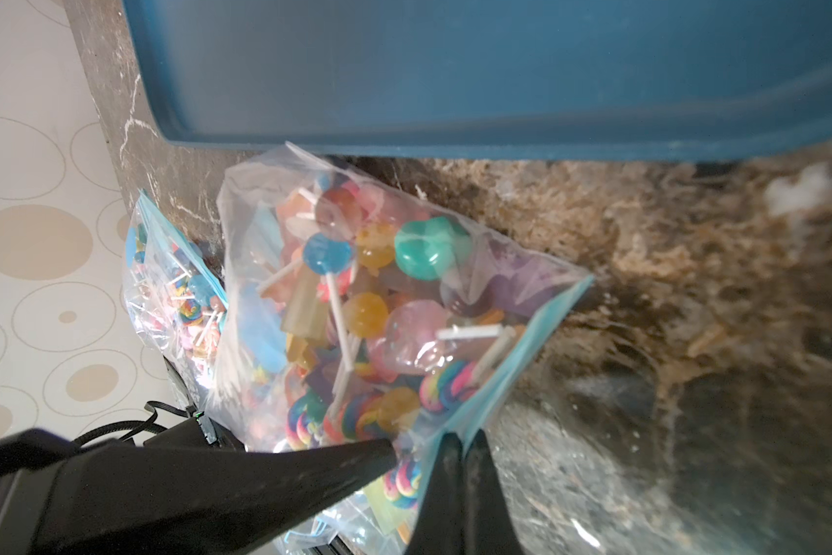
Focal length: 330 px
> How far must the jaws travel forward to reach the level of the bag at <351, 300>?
Close to 29 mm.
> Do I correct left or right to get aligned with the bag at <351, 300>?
That's left.
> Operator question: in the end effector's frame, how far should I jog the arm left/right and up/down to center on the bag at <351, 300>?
Go 38 mm left and 28 mm up.
